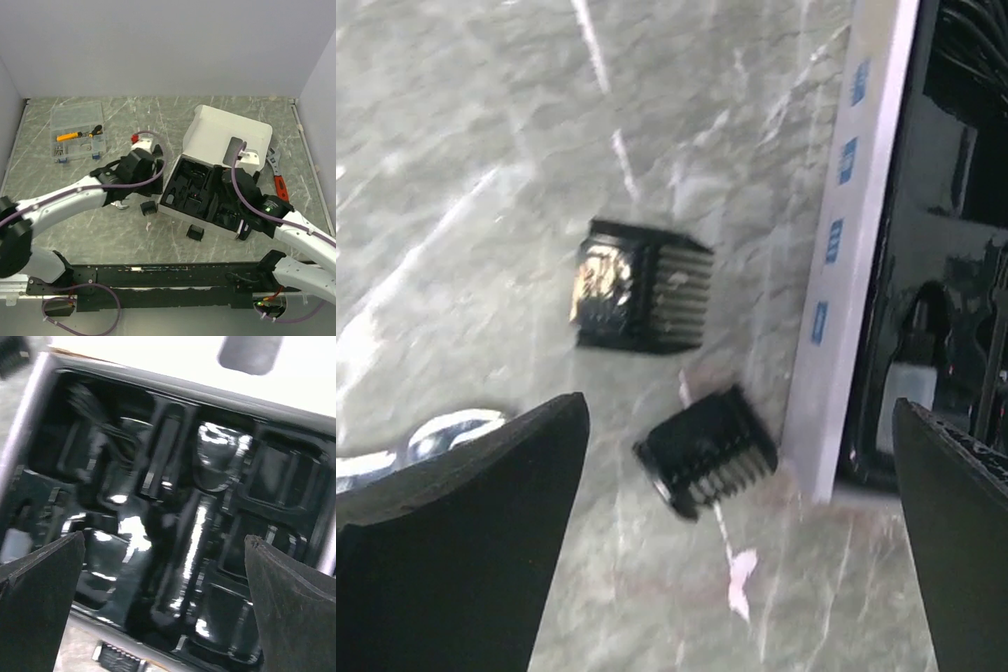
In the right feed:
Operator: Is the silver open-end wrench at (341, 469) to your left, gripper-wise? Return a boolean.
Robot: True
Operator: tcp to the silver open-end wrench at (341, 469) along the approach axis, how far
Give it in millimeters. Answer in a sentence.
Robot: In the gripper's forward direction, the gap from the tips to the silver open-end wrench at (341, 469) measures 21 mm.
